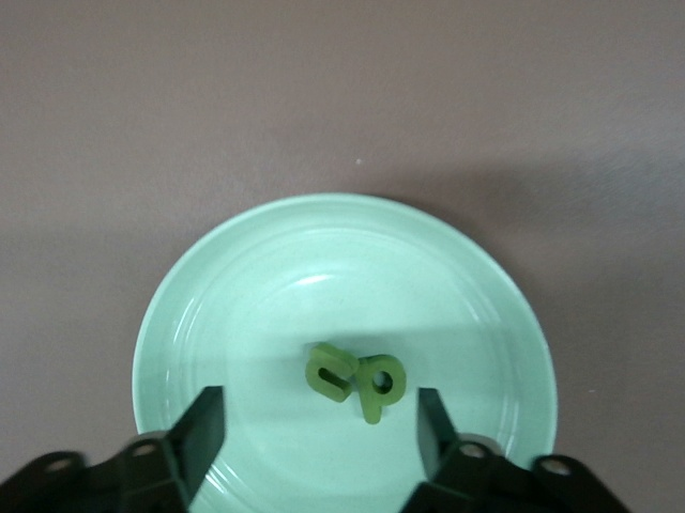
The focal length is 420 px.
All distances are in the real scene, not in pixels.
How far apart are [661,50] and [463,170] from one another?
0.323 ft

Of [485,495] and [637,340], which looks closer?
[485,495]

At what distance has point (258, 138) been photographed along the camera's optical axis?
8.19 inches

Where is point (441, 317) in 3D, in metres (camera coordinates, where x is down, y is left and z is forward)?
(0.028, -0.047, 0.204)

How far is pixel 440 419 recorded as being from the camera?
0.128 m

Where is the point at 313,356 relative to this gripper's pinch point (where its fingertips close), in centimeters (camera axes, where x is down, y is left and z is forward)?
(-1.4, 0.6, 4.4)

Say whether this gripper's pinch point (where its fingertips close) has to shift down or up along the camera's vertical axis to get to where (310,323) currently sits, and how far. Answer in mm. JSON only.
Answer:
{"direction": "up", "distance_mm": 30}

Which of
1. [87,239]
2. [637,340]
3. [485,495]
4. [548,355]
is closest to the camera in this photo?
[485,495]

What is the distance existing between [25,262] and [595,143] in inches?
12.00

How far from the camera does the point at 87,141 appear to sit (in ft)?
0.718

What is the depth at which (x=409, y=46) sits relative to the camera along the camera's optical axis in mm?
195

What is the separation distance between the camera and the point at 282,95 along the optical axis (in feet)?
0.670

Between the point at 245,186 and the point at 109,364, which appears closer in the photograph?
the point at 245,186

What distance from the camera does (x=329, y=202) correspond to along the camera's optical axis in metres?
0.183

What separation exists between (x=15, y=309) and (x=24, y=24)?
0.506ft

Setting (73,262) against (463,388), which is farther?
(73,262)

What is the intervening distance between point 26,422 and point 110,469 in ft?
0.633

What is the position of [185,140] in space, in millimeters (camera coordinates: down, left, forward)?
(-62, 82, 213)

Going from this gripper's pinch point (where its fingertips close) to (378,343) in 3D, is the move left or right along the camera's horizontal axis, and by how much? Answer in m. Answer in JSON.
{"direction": "right", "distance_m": 0.027}

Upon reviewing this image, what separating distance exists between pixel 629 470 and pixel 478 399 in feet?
0.283

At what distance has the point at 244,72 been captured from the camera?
0.205 meters

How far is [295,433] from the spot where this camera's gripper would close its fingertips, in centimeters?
6.8

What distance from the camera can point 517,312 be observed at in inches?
7.18

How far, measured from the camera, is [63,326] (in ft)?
0.770

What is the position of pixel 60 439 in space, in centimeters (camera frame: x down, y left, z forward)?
(10.6, 17.0, 24.5)

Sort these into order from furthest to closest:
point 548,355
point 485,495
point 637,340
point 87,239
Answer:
point 87,239
point 637,340
point 548,355
point 485,495

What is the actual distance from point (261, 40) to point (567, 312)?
20.1 cm
